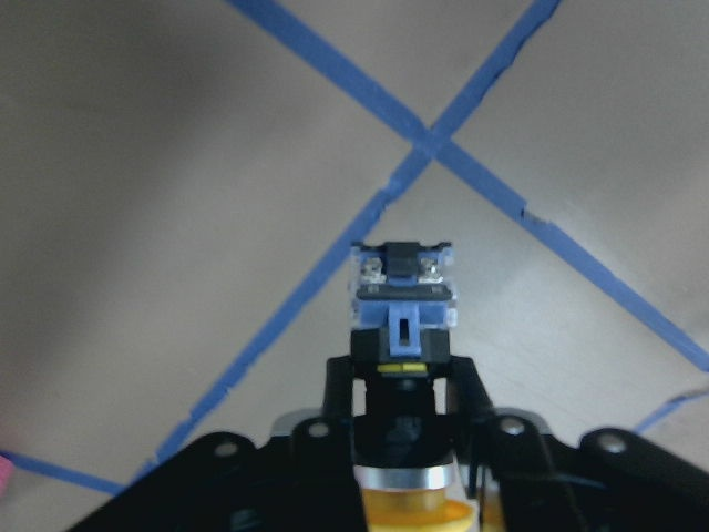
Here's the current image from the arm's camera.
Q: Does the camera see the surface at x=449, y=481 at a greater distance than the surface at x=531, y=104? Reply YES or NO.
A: NO
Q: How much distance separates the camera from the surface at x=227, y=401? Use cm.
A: 25.4
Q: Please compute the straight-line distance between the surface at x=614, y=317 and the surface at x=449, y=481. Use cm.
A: 18.0
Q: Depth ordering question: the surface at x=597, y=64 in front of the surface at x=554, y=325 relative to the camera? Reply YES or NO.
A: YES
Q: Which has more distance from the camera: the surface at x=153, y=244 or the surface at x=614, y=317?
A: surface at x=614, y=317
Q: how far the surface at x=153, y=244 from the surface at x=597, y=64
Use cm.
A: 18.8
